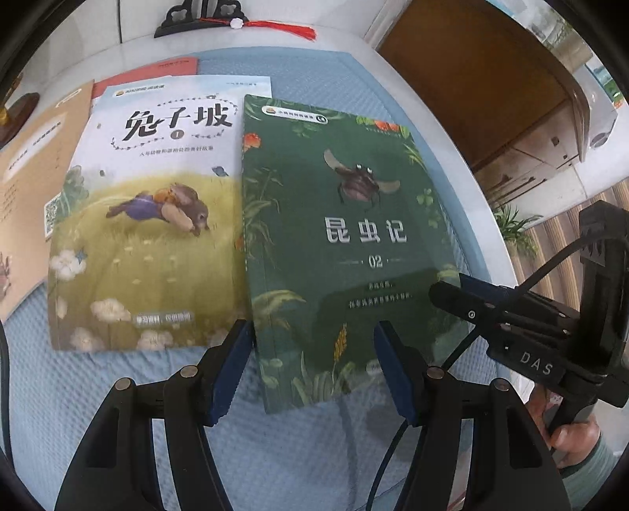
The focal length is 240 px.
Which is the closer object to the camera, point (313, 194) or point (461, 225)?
point (313, 194)

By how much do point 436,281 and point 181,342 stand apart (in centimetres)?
17.1

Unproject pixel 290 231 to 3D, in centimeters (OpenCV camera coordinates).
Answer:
(-1.1, -1.8, 13.7)

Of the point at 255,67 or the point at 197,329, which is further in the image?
the point at 255,67

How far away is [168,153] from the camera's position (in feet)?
0.416

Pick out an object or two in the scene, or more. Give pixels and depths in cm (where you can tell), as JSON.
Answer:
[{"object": "red book", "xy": [157, 71]}, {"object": "rabbit book", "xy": [149, 220], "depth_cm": 11.4}, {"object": "green book", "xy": [338, 244], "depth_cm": 14.5}]

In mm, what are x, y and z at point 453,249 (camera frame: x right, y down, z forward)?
(125, -12, 187)

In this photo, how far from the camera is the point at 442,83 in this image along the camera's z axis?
0.287m

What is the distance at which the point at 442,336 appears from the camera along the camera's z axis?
0.154m

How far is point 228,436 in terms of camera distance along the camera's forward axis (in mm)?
100

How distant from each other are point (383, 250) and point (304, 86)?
0.174 m

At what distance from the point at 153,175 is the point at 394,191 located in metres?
0.171

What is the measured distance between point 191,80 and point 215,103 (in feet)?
0.155

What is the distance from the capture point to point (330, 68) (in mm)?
219

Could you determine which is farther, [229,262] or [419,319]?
[419,319]

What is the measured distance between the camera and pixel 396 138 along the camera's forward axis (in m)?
0.198

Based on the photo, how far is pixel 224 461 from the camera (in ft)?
0.309

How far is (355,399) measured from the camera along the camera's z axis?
126 millimetres
